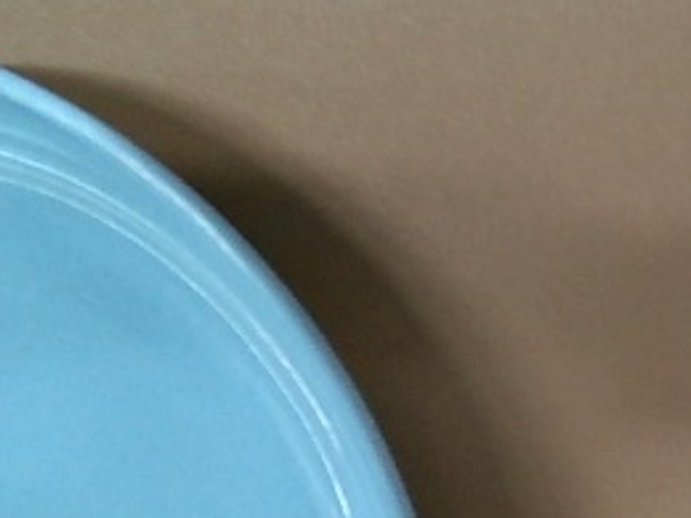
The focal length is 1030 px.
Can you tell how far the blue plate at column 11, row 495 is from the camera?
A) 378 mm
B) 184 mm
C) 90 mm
B
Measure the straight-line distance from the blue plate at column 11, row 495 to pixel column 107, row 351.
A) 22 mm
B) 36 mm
B
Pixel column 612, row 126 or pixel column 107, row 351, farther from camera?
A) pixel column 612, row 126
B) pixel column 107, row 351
B
